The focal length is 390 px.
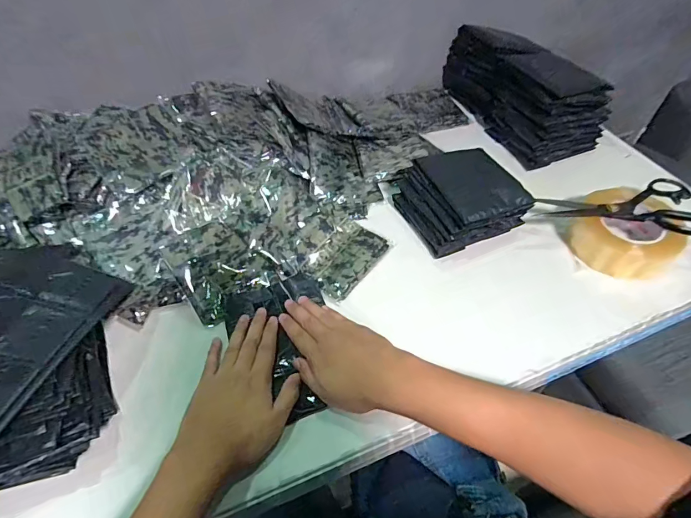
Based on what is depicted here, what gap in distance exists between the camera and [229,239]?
21.13 inches

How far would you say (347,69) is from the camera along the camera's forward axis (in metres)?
0.736

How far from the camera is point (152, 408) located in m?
0.446

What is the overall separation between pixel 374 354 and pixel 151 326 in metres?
0.299

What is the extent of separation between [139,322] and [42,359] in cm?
13.9

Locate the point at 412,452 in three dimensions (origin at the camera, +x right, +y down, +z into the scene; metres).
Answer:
(0.094, 0.270, 0.548)

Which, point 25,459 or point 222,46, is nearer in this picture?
point 25,459

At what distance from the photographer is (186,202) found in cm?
52.3

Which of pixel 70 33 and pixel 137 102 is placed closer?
pixel 70 33

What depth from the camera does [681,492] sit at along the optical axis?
0.293 meters

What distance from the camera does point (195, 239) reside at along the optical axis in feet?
1.699

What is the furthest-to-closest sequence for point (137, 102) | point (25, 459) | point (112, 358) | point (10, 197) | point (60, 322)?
point (137, 102) → point (10, 197) → point (112, 358) → point (60, 322) → point (25, 459)

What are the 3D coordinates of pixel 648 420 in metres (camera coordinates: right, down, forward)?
(0.659, 0.352, 0.854)

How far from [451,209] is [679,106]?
112.4 cm

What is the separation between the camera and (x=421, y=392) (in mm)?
383

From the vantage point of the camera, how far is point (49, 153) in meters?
0.555

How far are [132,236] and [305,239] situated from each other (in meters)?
0.233

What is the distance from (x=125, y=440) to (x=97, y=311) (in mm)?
143

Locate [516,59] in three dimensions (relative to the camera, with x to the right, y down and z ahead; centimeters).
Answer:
(28.9, -33.7, 66.3)

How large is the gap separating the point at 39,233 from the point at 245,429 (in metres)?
0.428

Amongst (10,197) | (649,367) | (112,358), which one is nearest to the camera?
(112,358)

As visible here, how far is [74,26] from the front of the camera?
0.552 m

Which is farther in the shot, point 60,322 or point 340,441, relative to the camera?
point 340,441
